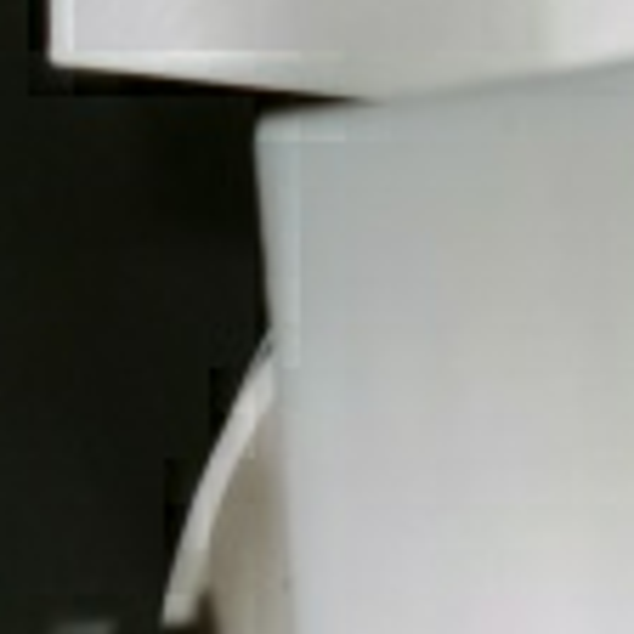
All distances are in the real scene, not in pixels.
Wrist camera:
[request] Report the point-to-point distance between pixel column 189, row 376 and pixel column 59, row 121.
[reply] 1.3 inches
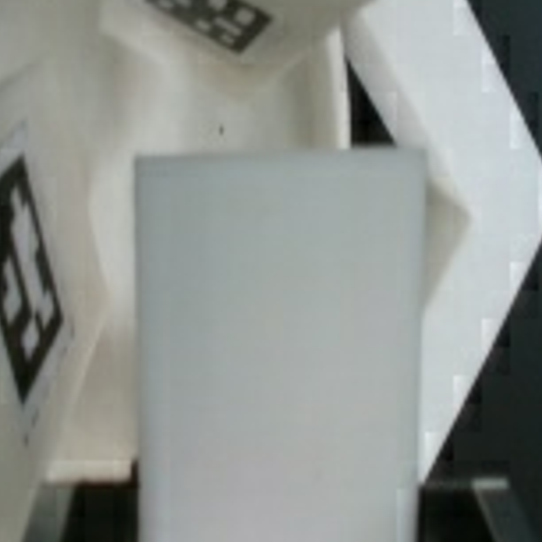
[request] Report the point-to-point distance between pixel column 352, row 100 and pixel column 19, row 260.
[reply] 4.3 inches
